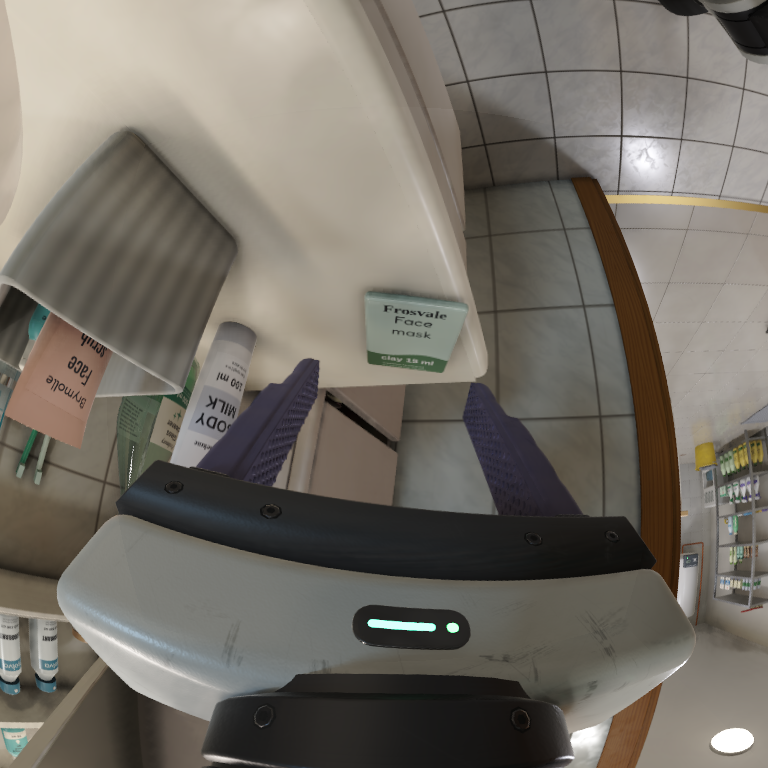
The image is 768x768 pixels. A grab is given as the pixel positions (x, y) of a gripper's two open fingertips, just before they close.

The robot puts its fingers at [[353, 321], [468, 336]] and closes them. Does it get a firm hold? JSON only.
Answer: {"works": true}

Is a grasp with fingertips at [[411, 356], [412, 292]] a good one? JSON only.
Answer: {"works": false, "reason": "finger_hits_object"}

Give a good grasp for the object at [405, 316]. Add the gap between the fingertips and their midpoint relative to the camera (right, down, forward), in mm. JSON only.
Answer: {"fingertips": [[353, 328], [467, 341]], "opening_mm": 90, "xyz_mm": [21, -39, 272]}

